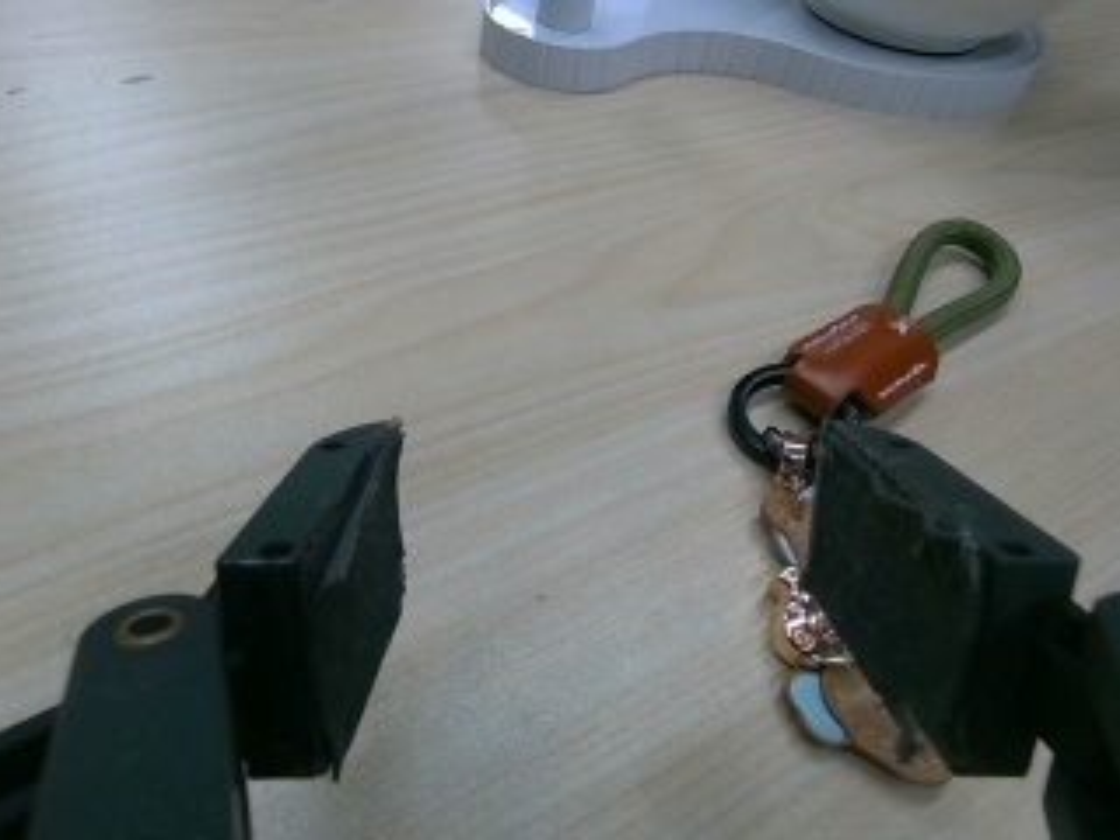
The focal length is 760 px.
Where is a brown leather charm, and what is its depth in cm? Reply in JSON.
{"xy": [862, 358], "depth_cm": 16.9}
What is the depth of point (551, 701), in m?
0.122
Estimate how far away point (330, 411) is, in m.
0.156
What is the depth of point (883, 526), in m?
0.082
